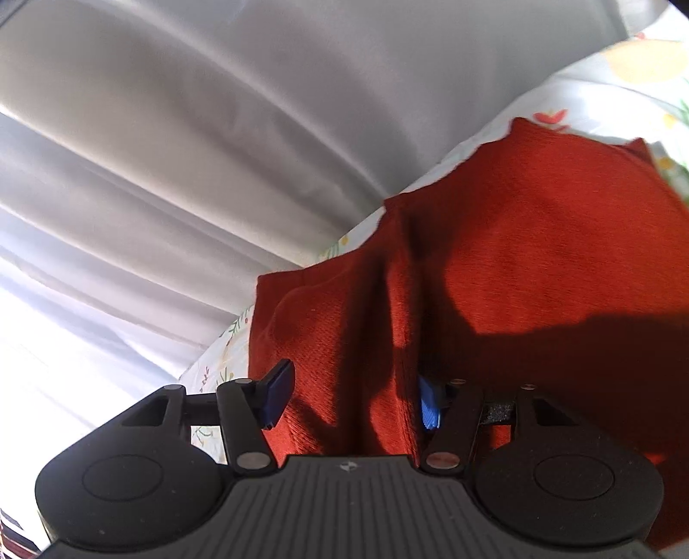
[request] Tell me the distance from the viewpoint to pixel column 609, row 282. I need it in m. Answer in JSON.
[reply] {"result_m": 0.105}
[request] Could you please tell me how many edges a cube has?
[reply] A cube has twelve edges.
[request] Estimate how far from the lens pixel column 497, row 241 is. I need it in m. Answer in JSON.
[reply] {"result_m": 0.155}
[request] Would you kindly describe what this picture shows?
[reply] A black two-fingered gripper is in front of a piece of rust-red fabric lying on a white patterned cloth, with pale grey draped material behind it.
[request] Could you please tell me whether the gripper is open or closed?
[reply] It is open.
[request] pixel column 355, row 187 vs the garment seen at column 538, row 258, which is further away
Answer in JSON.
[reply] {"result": "pixel column 355, row 187"}
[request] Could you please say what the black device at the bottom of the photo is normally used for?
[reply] It is normally used for grasping and holding objects.
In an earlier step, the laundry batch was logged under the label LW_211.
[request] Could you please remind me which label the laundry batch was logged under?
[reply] LW_211
